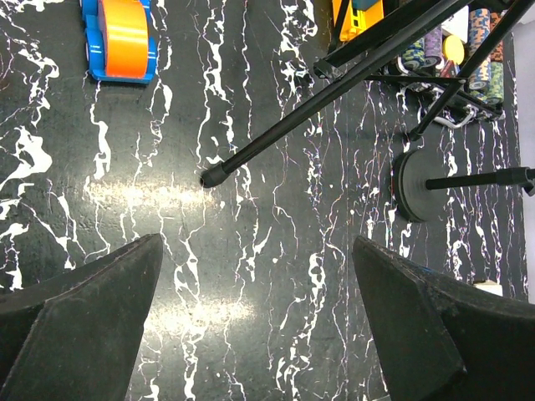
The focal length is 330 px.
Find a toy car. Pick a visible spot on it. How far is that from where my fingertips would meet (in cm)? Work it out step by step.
Where the fingertips would meet: pixel (257, 243), depth ≈ 14.9 cm
Toy car: pixel (121, 53), depth ≈ 26.4 cm
Ahead = object depth - fingertip depth = 26.4 - 14.9 = 11.5 cm
Right of the fingertips ≈ -11.2 cm
Down from the fingertips ≈ -14.0 cm
Straight-line distance = √(ahead² + right² + down²) = √(11.5² + (-11.2)² + (-14.0)²) = 21.3 cm
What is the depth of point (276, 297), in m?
0.376
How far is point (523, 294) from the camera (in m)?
0.669
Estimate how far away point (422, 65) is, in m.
0.482
